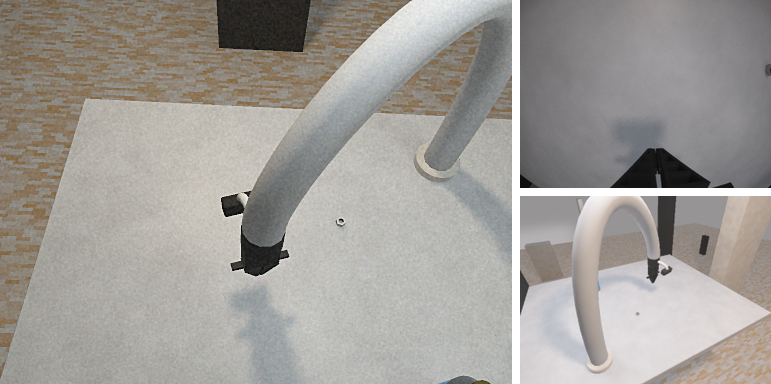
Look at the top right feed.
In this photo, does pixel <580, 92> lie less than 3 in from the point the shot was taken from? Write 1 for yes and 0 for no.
0

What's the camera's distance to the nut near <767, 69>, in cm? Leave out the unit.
13.2

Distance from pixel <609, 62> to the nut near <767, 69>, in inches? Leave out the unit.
9.1

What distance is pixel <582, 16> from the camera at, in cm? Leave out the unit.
12.3

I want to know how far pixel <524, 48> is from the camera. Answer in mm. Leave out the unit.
131

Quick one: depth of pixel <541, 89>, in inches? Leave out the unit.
5.9

